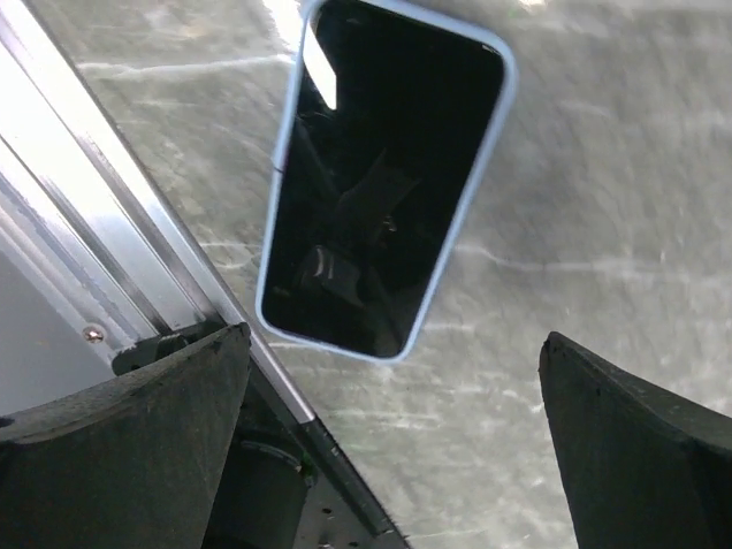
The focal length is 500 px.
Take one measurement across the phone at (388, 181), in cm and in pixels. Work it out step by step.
True span: about 7.8 cm
Endpoints: (275, 151), (468, 203)
Span in the image = sqrt((468 - 275)^2 + (203 - 151)^2) = 200 px
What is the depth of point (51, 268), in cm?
23.3
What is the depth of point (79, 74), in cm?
18.8
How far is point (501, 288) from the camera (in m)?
0.229
